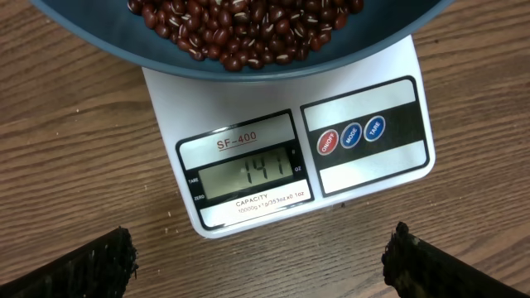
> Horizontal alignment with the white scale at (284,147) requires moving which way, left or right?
Pretty sure it's right.
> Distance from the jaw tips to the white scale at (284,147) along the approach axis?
It's 6.9 centimetres.
